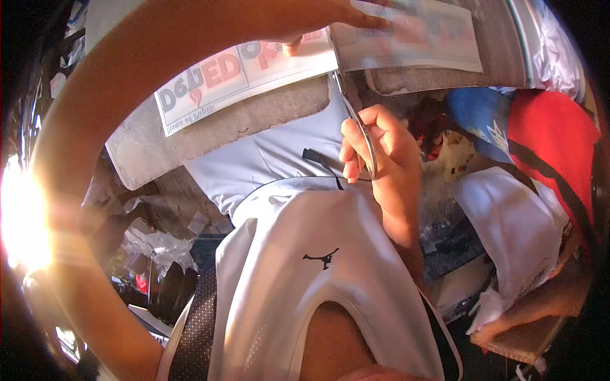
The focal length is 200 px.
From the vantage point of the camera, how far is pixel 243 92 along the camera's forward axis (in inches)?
8.05

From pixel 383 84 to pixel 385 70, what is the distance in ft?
0.060

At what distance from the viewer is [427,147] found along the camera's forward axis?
102.7cm

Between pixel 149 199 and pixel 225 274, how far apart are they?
4.911ft

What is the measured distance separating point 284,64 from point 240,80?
0.055 m

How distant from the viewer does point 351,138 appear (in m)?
0.175

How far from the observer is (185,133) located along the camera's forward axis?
8.85 inches

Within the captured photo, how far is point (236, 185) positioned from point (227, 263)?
0.755 ft

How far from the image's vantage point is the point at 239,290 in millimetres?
179

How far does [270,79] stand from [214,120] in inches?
3.43

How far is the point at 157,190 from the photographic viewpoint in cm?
116.4

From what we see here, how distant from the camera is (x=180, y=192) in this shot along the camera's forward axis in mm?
1179

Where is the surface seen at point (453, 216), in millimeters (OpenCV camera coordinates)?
(1122, 227, 1169)

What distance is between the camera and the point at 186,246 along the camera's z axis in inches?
54.94

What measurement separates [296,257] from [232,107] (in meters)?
0.216

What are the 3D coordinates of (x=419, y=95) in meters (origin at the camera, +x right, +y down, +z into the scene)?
(0.651, -0.519, 0.902)

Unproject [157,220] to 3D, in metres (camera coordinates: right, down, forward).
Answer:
(-1.245, 0.289, 1.281)

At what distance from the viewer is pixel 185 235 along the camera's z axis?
134.5 cm
